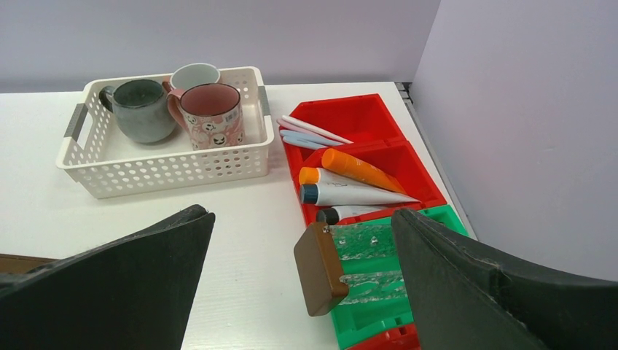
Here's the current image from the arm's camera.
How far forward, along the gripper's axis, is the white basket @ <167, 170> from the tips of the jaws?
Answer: 21.4 cm
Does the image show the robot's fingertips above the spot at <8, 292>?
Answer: yes
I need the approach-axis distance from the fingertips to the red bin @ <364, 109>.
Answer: 36.7 cm
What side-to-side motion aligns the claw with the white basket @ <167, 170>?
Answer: 20.1 cm to the left
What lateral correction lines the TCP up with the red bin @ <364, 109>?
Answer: 10.4 cm to the right
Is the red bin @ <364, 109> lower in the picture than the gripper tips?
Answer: no
